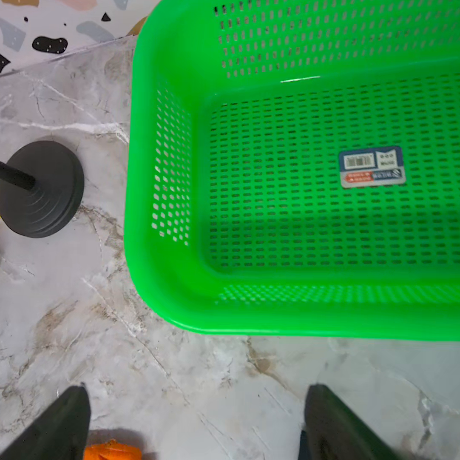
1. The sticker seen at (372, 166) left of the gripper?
no
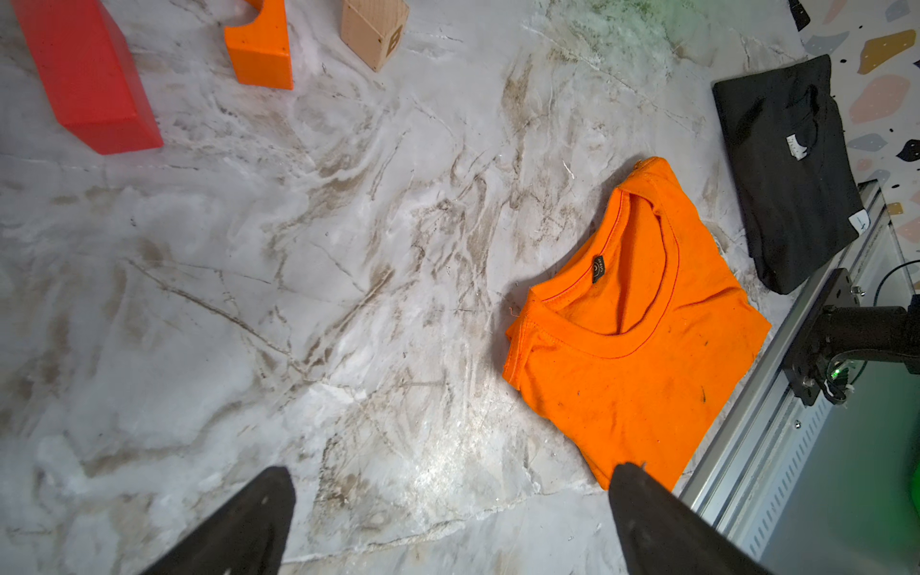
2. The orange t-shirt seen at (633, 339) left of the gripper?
no
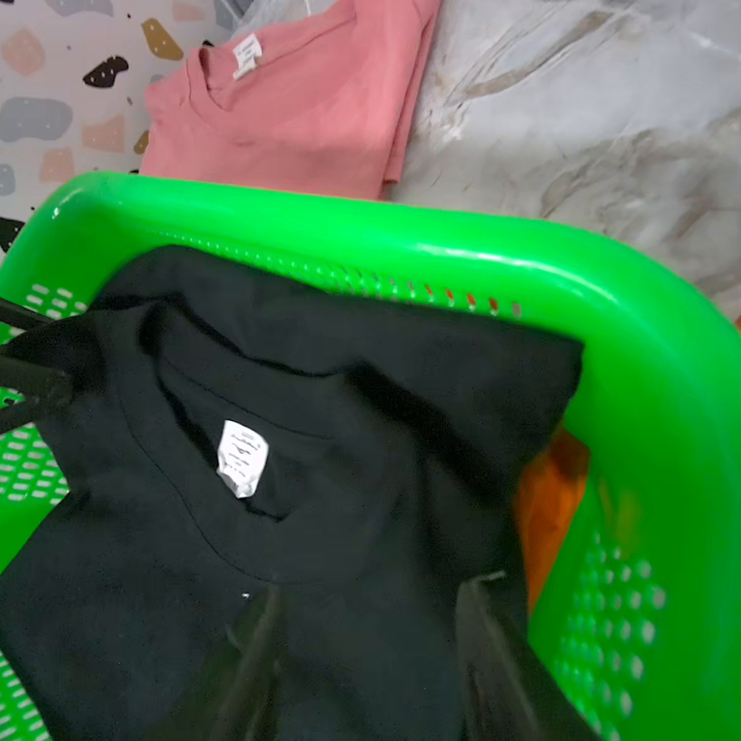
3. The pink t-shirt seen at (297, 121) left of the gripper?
yes
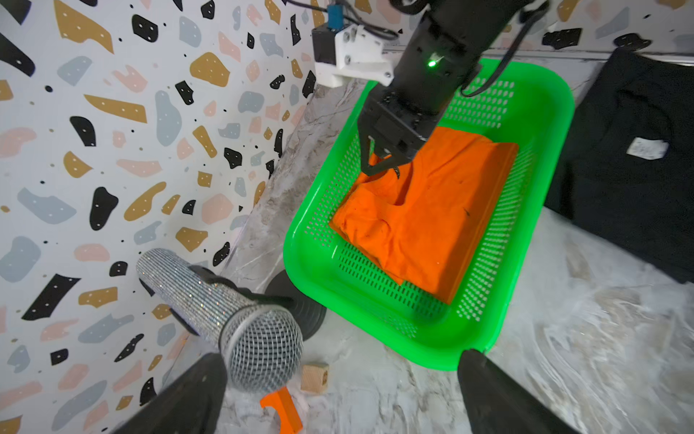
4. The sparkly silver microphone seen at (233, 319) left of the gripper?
yes
